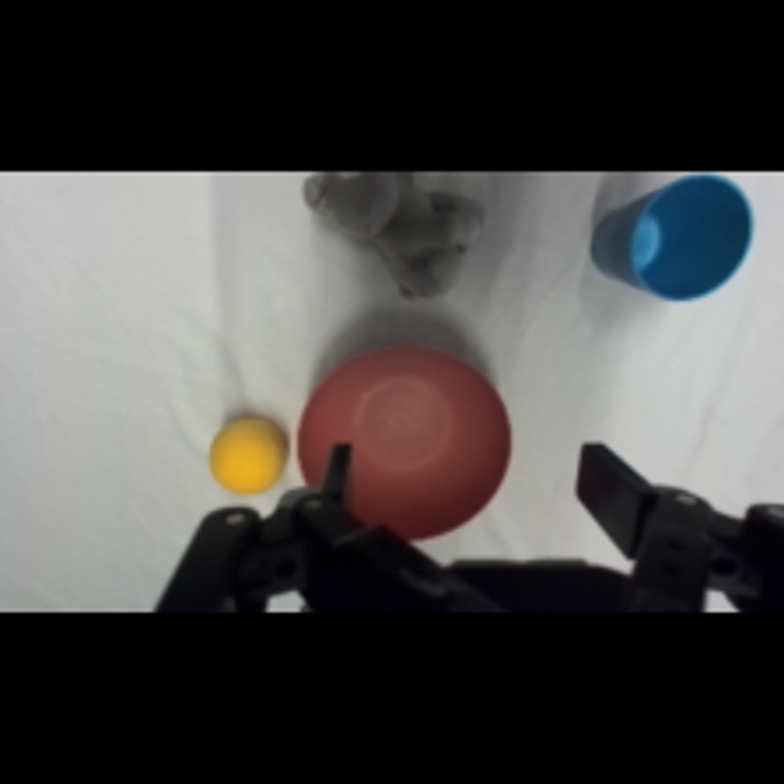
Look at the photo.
Query: Suppose the robot spins its wrist half a turn around the camera's viewing axis. Would the blue cup then appear left or right of the yellow ball?
[1] right [2] left
Result: 2
Query: When the yellow ball is dragged toward the photo's centre, which side of it trails, right or left?
[1] left [2] right
Result: 1
Query: Suppose the picture is drawn on a screen starting at its top row. Which shows up first, the yellow ball or the blue cup?
[1] the blue cup [2] the yellow ball
Result: 1
Query: Would taping a card over the left half of the image leave the blue cup mostly uncovered?
[1] yes [2] no
Result: 1
